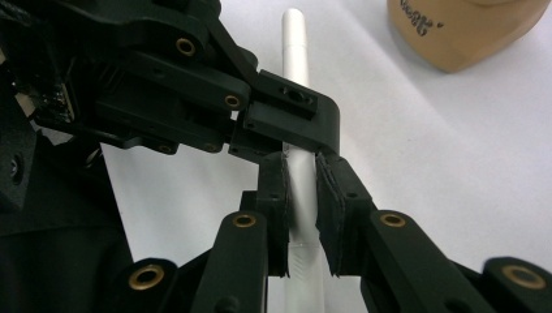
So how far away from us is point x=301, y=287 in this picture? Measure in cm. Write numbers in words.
Eight centimetres
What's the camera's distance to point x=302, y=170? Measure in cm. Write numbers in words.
Ten centimetres
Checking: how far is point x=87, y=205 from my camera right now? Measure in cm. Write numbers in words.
Twenty-five centimetres
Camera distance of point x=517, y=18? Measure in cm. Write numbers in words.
Fourteen centimetres
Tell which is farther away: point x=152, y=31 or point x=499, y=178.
Point x=499, y=178
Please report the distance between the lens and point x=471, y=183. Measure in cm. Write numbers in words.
Sixteen centimetres
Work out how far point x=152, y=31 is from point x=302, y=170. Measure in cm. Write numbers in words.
Six centimetres
